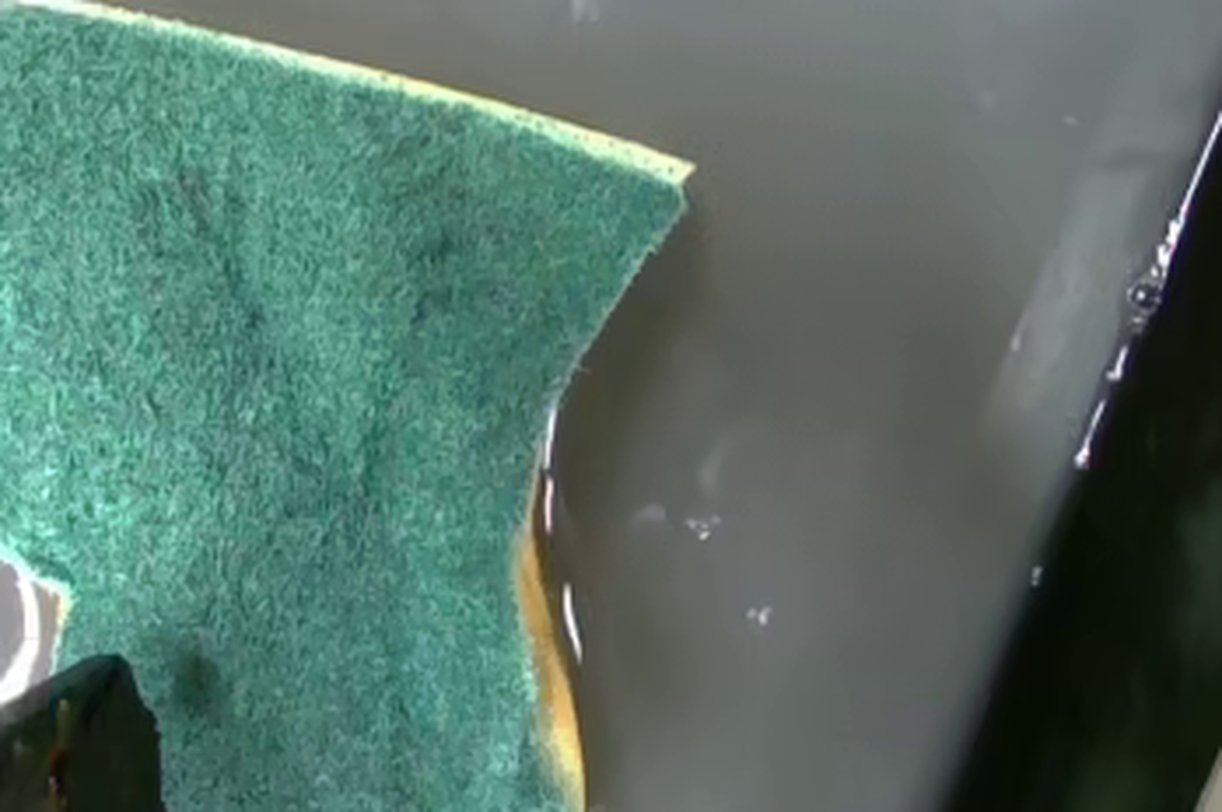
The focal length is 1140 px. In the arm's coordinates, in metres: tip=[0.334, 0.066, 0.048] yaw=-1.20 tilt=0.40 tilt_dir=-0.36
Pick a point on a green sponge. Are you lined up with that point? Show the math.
Green sponge: pixel (267, 491)
Going straight down, the gripper lands at: (593, 497)
Offset right in the image: about -0.036 m
Offset up in the image: about 0.015 m
Image right, in the arm's axes = (cos(yaw), sin(yaw)) = (cos(-1.20), sin(-1.20)) = (0.362, -0.932)
Image up, in the arm's axes = (-sin(yaw), cos(yaw)) = (0.932, 0.362)
Move = offset right * image right + offset up * image up = -0.036 * (0.362, -0.932) + 0.015 * (0.932, 0.362) = (0.001, 0.039) m
Target = tip + move = (0.334, 0.066) + (0.001, 0.039) = (0.335, 0.105) m
Length of the move = sqrt(0.001^2 + 0.039^2) = 0.039 m
Lined up (within 0.02 m)? 0.039 >= 0.02, so no
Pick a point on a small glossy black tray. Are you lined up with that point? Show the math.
Small glossy black tray: pixel (1003, 211)
Going straight down, the gripper lands at: (593, 497)
Offset right in the image: about 0.059 m
Offset up in the image: about 0.038 m
Image right, in the arm's axes = (cos(yaw), sin(yaw)) = (cos(-1.20), sin(-1.20)) = (0.362, -0.932)
Image up, in the arm's axes = (-sin(yaw), cos(yaw)) = (0.932, 0.362)
Move = offset right * image right + offset up * image up = 0.059 * (0.362, -0.932) + 0.038 * (0.932, 0.362) = (0.057, -0.041) m
Target = tip + move = (0.334, 0.066) + (0.057, -0.041) = (0.391, 0.025) m
Length of the move = sqrt(0.057^2 + (-0.041)^2) = 0.070 m
Lined up (within 0.02 m)? 0.070 >= 0.02, so no
